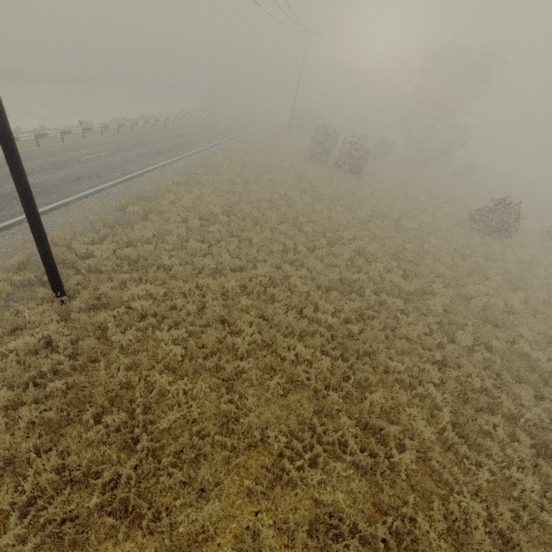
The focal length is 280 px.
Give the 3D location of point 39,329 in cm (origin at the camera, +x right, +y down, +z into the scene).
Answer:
(-616, 138, 718)

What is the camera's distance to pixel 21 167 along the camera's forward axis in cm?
610

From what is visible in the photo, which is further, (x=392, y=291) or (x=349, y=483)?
(x=392, y=291)

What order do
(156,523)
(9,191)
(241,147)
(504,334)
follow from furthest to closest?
(241,147)
(9,191)
(504,334)
(156,523)

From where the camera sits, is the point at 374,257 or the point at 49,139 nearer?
the point at 374,257

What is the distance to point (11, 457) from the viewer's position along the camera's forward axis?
520cm

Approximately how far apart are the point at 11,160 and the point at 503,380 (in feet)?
46.5

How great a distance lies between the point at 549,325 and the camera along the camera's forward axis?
38.3 feet

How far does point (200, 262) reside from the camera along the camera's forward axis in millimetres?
10586

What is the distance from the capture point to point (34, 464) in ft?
16.3

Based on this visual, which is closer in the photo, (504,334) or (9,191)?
(504,334)

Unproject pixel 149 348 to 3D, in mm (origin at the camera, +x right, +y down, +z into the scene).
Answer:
(-3469, 2001, 7578)

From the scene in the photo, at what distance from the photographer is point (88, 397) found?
19.4ft

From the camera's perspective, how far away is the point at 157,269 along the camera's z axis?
10617 millimetres

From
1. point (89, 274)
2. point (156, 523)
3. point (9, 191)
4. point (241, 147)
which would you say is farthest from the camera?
point (241, 147)

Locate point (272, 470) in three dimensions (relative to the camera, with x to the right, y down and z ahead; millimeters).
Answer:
(-80, 4013, 5695)

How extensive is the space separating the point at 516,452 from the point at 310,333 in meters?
5.91

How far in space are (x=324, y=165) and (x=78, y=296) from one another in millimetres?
25480

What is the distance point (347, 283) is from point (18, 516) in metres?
10.9
